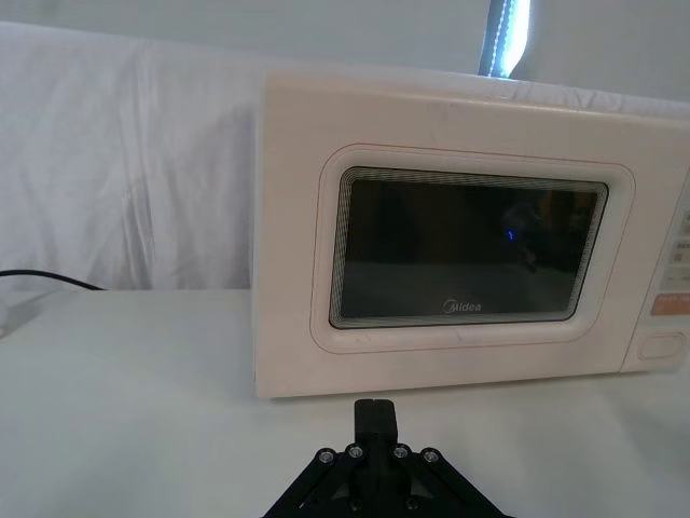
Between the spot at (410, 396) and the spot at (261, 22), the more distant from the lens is the spot at (261, 22).
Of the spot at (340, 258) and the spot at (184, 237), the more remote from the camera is the spot at (184, 237).
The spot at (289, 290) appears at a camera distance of 11.9in.
